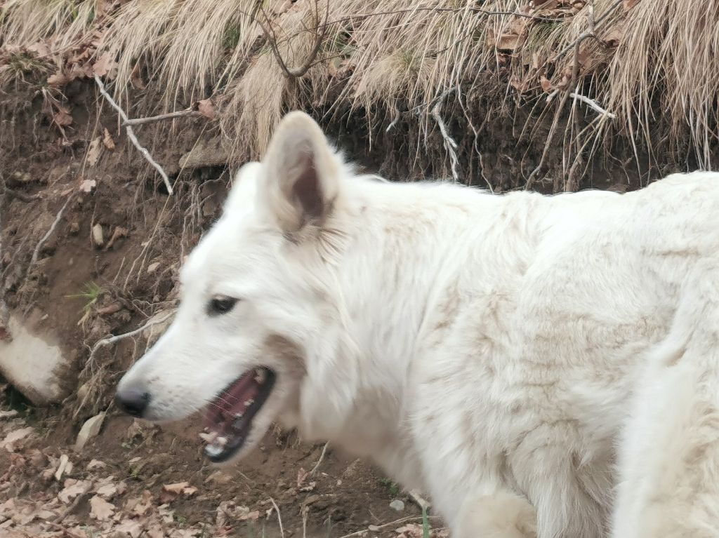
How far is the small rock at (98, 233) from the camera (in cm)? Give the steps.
Opposite edges: (96, 223), (99, 246)
Actual span ~ 19.9 cm
Span in pixels = sqrt((99 - 96)**2 + (246 - 223)**2) = 23 px
Focal length ~ 700 px
Distance from the camera = focal length * actual span / span in pixels = 700 * 19.9 / 23 = 605.7 cm
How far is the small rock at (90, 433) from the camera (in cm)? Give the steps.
Opposite edges: (104, 411), (74, 449)
Actual span ~ 35.4 cm
Span in pixels = sqrt((104 - 74)**2 + (449 - 411)**2) = 48 px
Distance from the camera = focal length * actual span / span in pixels = 700 * 35.4 / 48 = 516.2 cm
